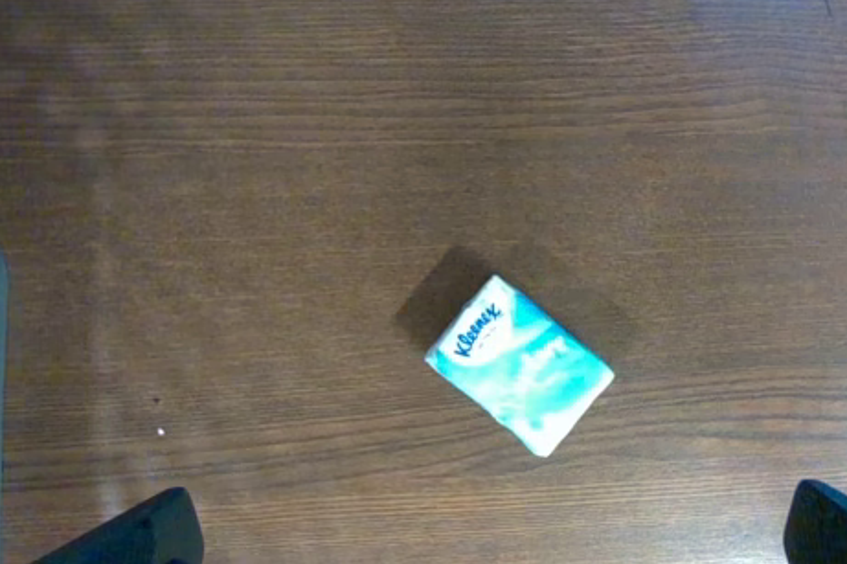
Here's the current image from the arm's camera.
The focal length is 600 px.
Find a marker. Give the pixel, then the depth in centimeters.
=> not in view
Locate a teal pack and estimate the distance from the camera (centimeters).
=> x=520, y=366, 27.2 centimeters
